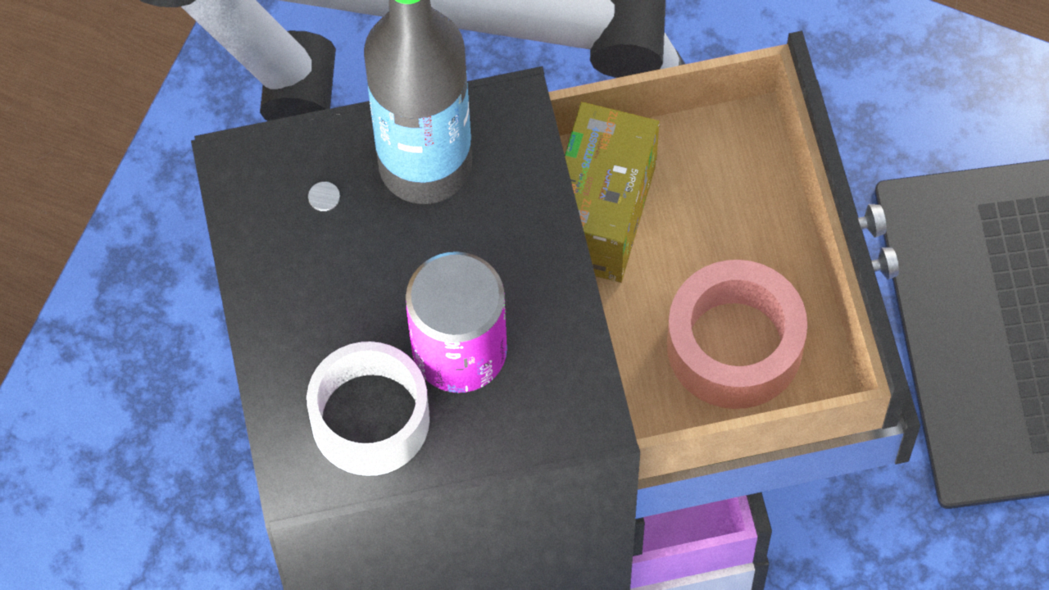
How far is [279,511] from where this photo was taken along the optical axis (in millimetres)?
2184

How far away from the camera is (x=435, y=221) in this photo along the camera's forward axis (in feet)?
7.486

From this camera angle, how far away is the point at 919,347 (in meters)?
2.742

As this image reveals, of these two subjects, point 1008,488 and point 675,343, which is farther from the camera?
point 1008,488

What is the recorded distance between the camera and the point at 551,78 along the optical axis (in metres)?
2.879

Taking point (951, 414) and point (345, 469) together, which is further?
point (951, 414)

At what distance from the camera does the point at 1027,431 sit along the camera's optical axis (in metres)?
2.707

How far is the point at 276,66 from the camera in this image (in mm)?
2604

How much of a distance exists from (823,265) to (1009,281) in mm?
462

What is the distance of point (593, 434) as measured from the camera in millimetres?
2207

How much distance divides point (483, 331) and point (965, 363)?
760 mm

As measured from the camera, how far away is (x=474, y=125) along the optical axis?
2.316 meters

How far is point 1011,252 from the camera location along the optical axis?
2.782 metres

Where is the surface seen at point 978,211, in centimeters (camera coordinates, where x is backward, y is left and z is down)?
(-280.0, -44.7, -8.3)

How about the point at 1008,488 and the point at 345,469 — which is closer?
the point at 345,469

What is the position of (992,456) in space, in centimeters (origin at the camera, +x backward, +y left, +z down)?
(-269.7, -44.4, 15.3)

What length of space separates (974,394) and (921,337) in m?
0.076

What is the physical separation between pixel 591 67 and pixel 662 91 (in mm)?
507

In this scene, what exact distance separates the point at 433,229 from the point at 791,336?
0.300 metres

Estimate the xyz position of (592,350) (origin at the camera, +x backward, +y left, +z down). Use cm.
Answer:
(-223.5, -5.3, 4.3)

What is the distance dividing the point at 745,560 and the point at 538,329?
16.45 inches
